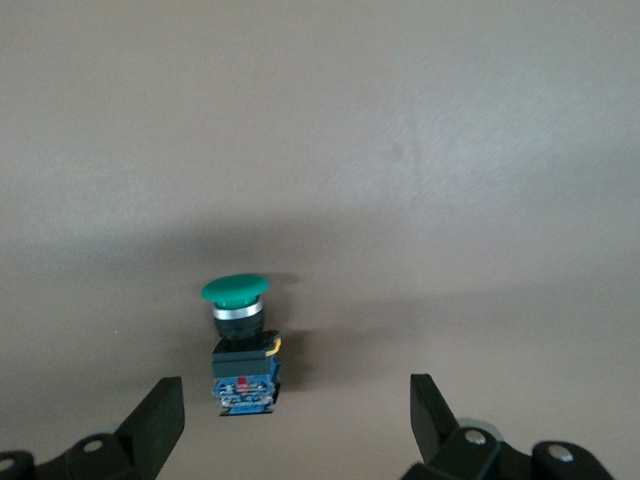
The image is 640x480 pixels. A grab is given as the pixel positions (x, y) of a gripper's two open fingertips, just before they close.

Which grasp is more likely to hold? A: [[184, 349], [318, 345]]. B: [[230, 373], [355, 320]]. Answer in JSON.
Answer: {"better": "A", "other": "finger_hits_object"}

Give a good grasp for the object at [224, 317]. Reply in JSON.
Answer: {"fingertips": [[202, 343], [297, 335]]}

